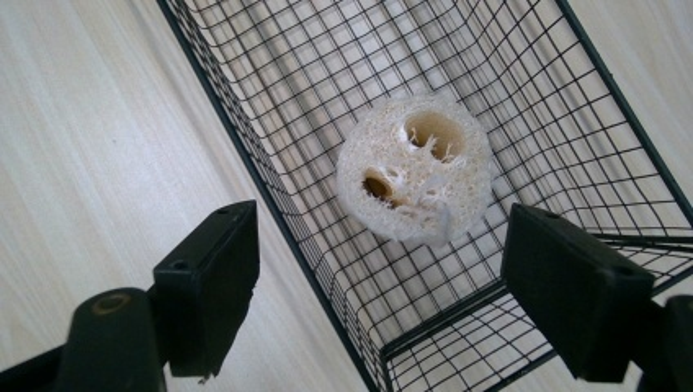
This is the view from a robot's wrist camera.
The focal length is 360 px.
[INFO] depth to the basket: 0.218 meters
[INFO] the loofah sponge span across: 0.058 meters
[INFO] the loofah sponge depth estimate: 0.139 meters
